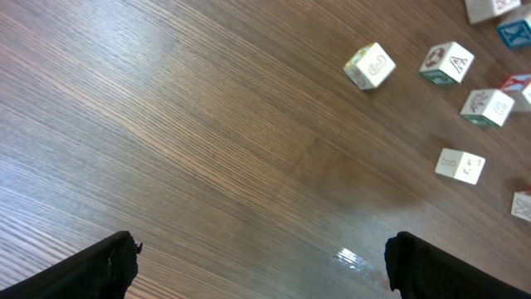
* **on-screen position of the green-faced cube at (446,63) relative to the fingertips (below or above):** above
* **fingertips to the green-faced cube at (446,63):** 276 mm
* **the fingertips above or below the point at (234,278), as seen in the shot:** above
